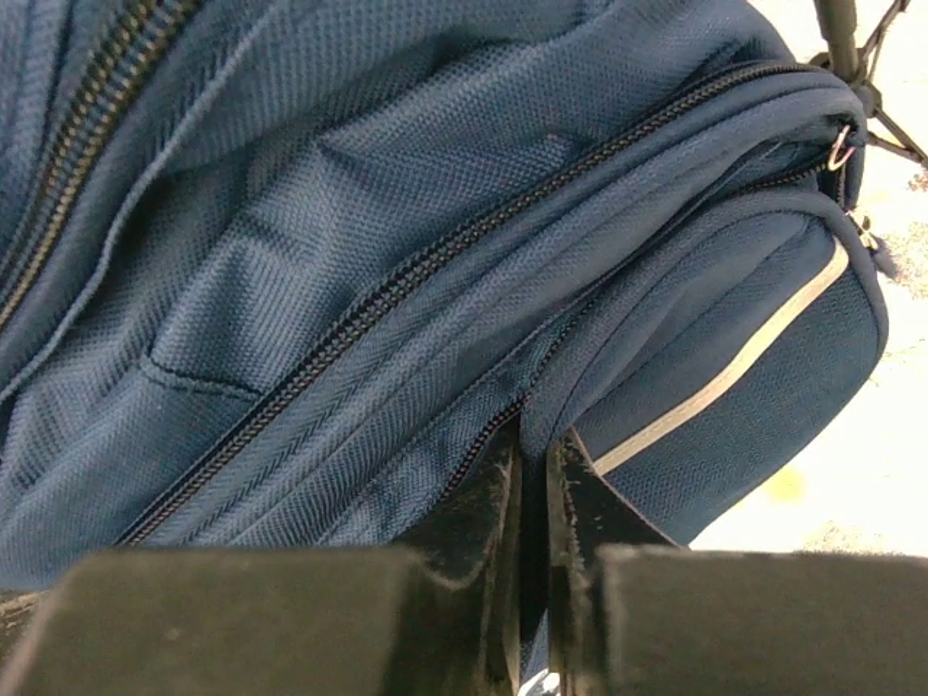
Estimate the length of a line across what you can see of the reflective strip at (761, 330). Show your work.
Physical size ~ 7.8 cm
Edges: (615, 467), (845, 253)
Size in the image = sqrt((845 - 615)**2 + (467 - 253)**2) = 314 px
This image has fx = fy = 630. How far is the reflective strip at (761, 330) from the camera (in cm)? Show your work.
Depth = focal length * physical size / size in the image = 630 * 7.8 / 314 = 15.6 cm
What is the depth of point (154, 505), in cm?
12.5
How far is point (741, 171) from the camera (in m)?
0.134
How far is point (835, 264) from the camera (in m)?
0.154
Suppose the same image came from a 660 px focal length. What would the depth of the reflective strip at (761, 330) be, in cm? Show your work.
Depth = focal length * physical size / size in the image = 660 * 7.8 / 314 = 16.4 cm
